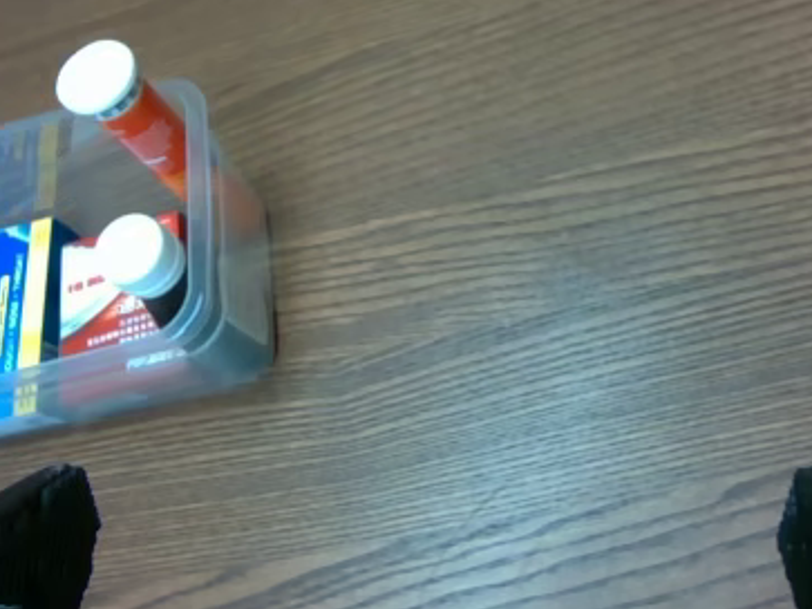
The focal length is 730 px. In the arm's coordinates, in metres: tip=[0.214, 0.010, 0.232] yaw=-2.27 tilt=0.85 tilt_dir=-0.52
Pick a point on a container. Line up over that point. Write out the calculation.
Container: pixel (34, 169)
Where the gripper would land: (542, 542)
Gap right in the picture ≈ -0.249 m
Gap up in the picture ≈ 0.178 m
Picture right, in the arm's axes = (cos(yaw), sin(yaw)) = (cos(-2.27), sin(-2.27)) = (-0.644, -0.765)
Picture up, in the arm's axes = (-sin(yaw), cos(yaw)) = (0.765, -0.644)
Move = gap right · picture right + gap up · picture up = -0.249 · (-0.644, -0.765) + 0.178 · (0.765, -0.644) = (0.297, 0.076) m
Target = tip + move = (0.214, 0.010) + (0.297, 0.076) = (0.511, 0.086) m
Length of the move = √(0.297² + 0.076²) = 0.307 m
Lined up before moving (within 0.02 m)? 0.307 ≥ 0.02, so no
